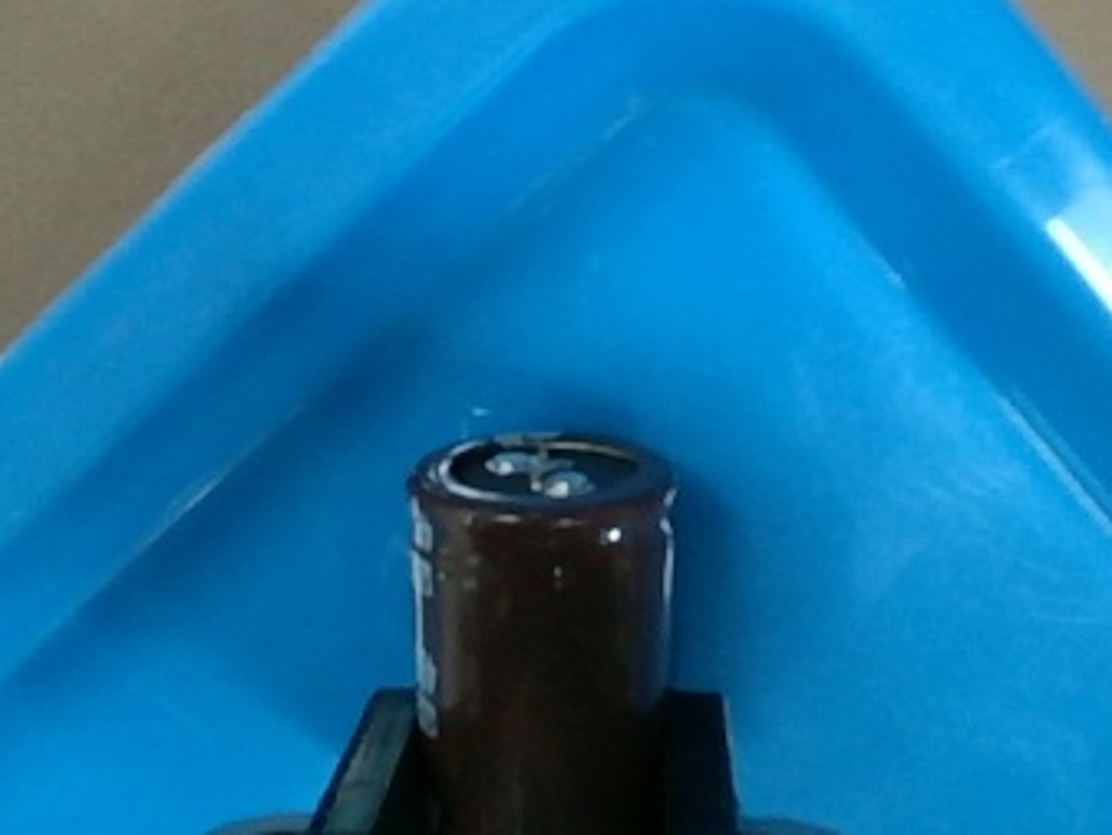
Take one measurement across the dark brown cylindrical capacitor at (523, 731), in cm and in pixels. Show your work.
Actual size ≈ 2.6 cm
Edges: (424, 731), (661, 731)
Apparent size = 661 - 424 = 237 px
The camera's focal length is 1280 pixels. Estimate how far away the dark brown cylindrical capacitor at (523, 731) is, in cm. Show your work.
Distance = focal length · actual size / apparent size = 1280 · 2.6 / 237 = 14.0 cm
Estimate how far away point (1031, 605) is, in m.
0.16
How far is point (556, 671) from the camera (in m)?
0.13
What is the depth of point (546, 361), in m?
0.16
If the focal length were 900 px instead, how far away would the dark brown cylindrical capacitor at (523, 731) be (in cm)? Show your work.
Distance = focal length · actual size / apparent size = 900 · 2.6 / 237 = 9.9 cm
